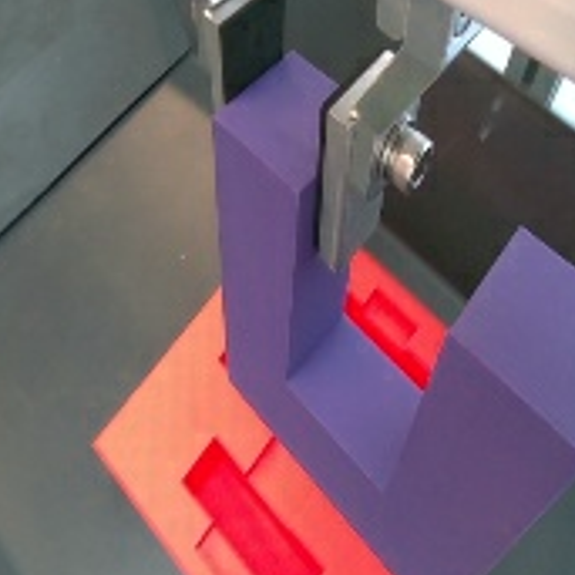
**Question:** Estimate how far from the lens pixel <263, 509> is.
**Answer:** It's roughly 15.9 in from the lens.

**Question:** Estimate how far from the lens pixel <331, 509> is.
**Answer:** It's roughly 14.3 in from the lens.

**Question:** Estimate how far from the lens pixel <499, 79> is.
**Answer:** It's roughly 15.3 in from the lens.

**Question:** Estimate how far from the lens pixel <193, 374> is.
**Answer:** It's roughly 15.7 in from the lens.

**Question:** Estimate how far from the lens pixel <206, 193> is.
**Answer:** It's roughly 20.7 in from the lens.

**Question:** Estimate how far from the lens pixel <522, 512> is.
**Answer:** It's roughly 4.6 in from the lens.

